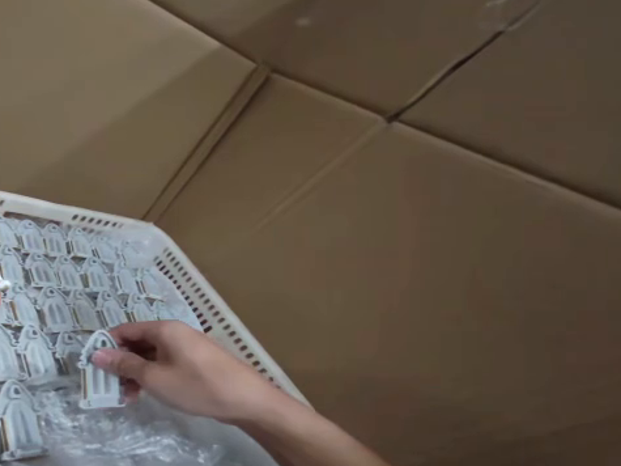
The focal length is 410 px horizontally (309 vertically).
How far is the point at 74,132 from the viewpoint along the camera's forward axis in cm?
56.7

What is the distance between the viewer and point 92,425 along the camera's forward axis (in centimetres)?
28.1

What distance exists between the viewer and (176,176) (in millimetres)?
694

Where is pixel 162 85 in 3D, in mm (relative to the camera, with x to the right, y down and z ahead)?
(-185, -269, 608)

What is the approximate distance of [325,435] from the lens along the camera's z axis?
0.818ft

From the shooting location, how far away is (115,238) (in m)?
0.586

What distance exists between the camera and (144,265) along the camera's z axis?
58.9 centimetres

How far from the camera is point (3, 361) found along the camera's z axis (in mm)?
267

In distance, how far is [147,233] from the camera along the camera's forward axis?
625mm

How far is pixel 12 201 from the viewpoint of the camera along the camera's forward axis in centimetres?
45.3

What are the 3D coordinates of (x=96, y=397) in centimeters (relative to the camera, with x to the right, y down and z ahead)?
(-13.3, 15.4, 26.0)

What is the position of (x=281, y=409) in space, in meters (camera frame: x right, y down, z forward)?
(-0.007, 0.130, 0.245)
